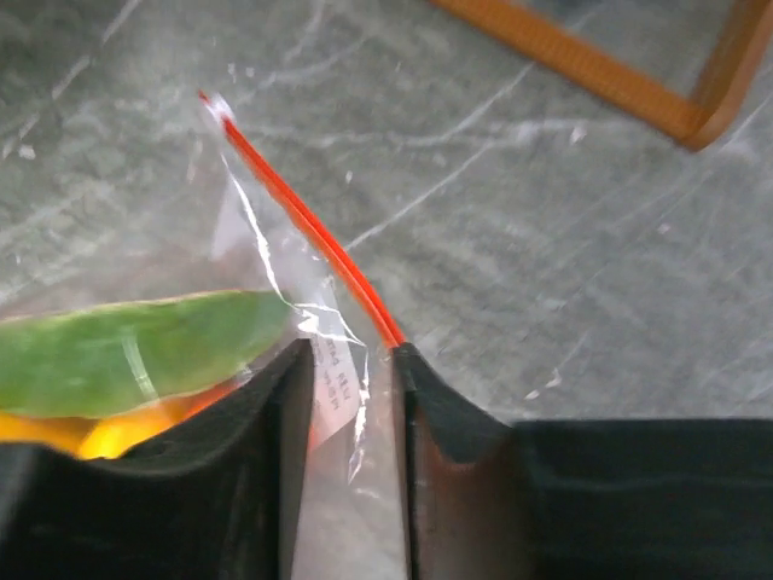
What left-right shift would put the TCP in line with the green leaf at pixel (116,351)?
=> Left by 9.5 centimeters.
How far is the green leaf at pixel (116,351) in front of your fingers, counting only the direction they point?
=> 3.1 centimeters.
